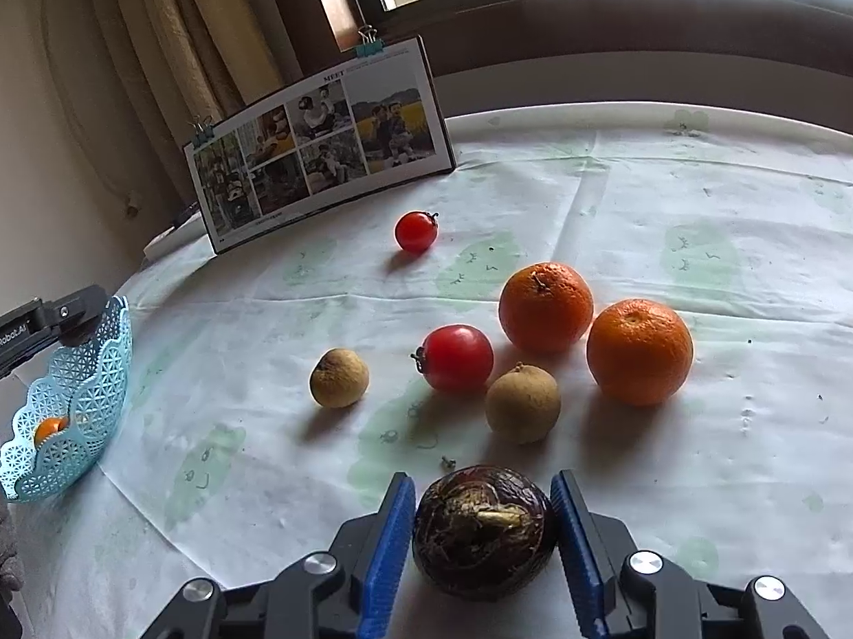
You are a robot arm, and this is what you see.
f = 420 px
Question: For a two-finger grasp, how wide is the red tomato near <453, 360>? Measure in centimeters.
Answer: 3.1 cm

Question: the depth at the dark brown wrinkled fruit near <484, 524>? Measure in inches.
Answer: 3.9 in

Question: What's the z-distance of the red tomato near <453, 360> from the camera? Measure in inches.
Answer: 6.4 in

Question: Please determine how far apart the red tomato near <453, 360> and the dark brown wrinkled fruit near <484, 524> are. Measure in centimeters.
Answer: 7.7 cm

